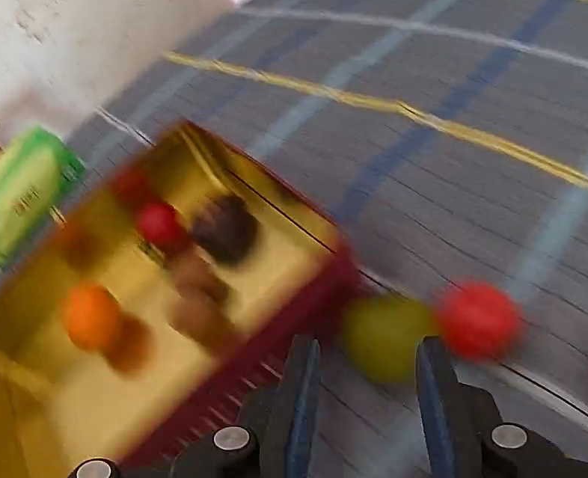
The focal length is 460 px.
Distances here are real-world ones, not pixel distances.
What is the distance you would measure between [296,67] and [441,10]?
0.14 metres

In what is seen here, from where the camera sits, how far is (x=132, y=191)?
0.30 meters

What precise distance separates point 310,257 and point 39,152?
30.8 cm

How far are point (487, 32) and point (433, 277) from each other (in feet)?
0.76

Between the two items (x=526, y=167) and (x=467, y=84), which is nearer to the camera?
(x=526, y=167)

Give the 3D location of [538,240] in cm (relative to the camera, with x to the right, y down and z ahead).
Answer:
(11.4, 0.1, 19.5)

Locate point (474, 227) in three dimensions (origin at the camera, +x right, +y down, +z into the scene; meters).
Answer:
(0.088, -0.005, 0.214)

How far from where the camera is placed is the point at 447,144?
0.842 feet

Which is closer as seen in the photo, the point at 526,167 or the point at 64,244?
the point at 526,167

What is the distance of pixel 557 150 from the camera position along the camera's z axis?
0.725 ft

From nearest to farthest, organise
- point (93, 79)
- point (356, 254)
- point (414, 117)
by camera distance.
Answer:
1. point (356, 254)
2. point (414, 117)
3. point (93, 79)

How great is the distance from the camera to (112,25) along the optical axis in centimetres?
94.1

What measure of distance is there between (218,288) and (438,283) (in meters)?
0.12

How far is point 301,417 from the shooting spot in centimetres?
8.9

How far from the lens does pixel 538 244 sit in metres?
0.19

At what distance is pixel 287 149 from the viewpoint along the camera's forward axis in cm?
31.3

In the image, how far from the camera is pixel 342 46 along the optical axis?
0.38m

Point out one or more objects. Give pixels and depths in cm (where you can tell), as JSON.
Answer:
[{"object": "red fruit", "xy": [477, 319], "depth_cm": 16.2}, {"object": "tin", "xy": [247, 383]}, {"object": "green fruit", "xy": [386, 334], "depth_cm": 16.6}]
